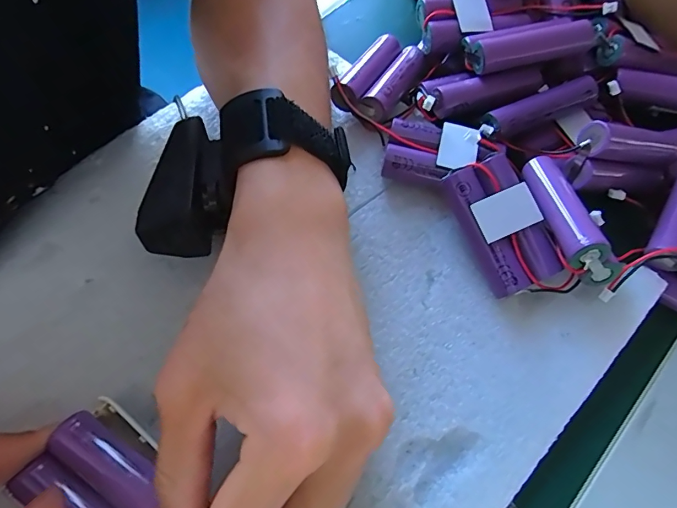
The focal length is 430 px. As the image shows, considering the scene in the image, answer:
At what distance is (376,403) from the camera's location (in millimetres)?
138

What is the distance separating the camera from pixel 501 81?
0.819 feet

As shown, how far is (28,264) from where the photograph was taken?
225 millimetres

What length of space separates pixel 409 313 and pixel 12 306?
0.636 feet

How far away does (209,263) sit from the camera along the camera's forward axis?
0.719 ft

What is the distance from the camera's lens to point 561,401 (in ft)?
0.642

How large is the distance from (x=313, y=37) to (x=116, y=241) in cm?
15.5

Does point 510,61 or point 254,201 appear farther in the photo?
point 510,61

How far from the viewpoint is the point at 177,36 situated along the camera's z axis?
1.123 ft

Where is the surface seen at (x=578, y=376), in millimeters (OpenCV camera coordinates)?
(114, 58, 200)

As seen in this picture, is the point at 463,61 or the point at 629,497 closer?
the point at 629,497

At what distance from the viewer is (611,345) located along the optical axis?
203 millimetres

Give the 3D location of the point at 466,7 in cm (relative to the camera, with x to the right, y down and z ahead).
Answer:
(7.8, -15.0, 26.0)

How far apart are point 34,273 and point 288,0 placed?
19.5 centimetres

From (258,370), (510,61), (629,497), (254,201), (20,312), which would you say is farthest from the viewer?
(510,61)

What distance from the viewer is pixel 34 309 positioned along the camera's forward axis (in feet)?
0.724

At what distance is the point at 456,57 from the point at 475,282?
145 millimetres

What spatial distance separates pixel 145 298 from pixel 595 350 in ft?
0.732

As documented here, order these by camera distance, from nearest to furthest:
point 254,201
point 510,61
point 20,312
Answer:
point 254,201 → point 20,312 → point 510,61

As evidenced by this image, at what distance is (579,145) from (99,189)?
259mm

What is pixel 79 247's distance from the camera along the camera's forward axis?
0.231m

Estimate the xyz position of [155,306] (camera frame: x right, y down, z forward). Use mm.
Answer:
(-91, 26, 220)
